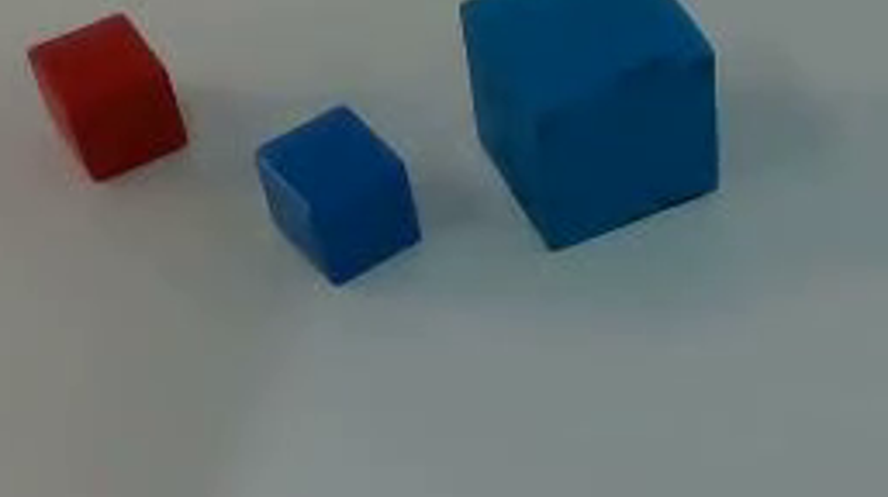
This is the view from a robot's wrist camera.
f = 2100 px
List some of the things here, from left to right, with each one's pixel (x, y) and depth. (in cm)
- red cube: [105, 91], 55.8 cm
- small blue cube: [333, 184], 52.8 cm

